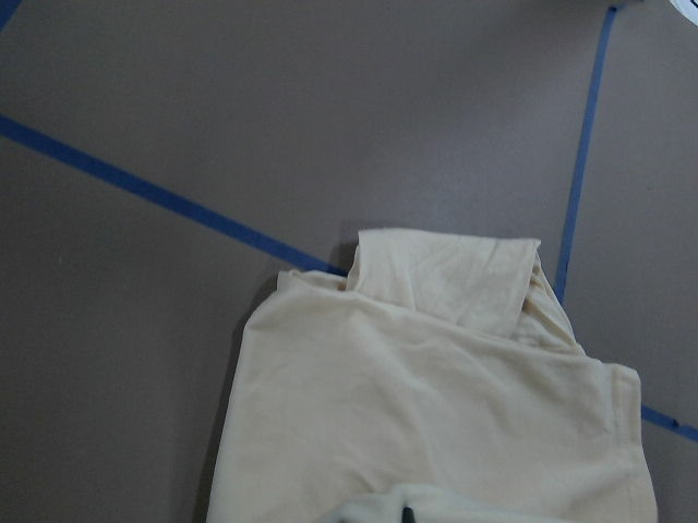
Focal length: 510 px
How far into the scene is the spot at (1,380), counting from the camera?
24.6 cm
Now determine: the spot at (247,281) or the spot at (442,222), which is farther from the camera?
the spot at (442,222)
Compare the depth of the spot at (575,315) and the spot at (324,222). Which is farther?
the spot at (575,315)
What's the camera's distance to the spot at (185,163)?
30.1 cm
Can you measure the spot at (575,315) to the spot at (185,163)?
29.3 cm
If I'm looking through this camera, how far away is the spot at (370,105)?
35.4 cm
